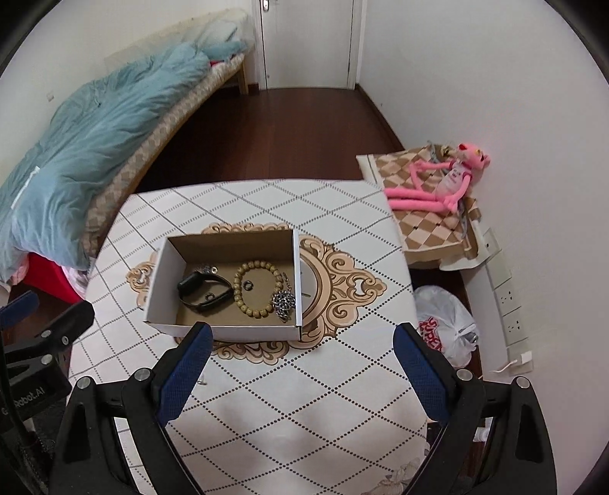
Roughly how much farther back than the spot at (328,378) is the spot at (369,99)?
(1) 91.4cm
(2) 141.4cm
(2)
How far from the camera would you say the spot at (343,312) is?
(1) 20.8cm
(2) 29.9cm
(2)
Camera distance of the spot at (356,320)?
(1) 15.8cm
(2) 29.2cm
(2)
